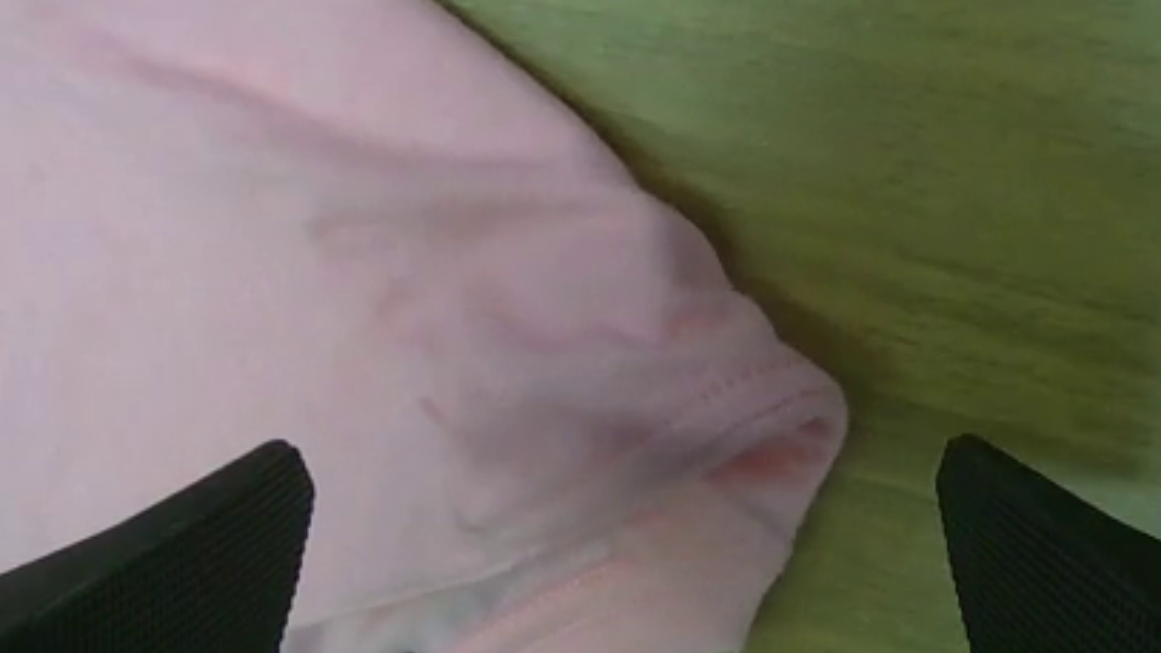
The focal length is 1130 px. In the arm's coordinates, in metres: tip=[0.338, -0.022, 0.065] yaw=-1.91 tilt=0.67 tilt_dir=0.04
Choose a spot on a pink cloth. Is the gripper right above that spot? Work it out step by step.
Pink cloth: at (129, 189)
Going straight down, the gripper lands at: (695, 376)
Gap right in the picture ≈ -0.111 m
Gap up in the picture ≈ 0.028 m
Picture right, in the arm's axes = (cos(yaw), sin(yaw)) = (cos(-1.91), sin(-1.91)) = (-0.333, -0.943)
Picture up, in the arm's axes = (-sin(yaw), cos(yaw)) = (0.943, -0.333)
Move = gap right × picture right + gap up × picture up = -0.111 × (-0.333, -0.943) + 0.028 × (0.943, -0.333) = (0.063, 0.095) m
Target = tip + move = (0.338, -0.022) + (0.063, 0.095) = (0.401, 0.073) m
Length of the move = √(0.063² + 0.095²) = 0.114 m
Lined up (within 0.02 m)? 0.114 ≥ 0.02, so no
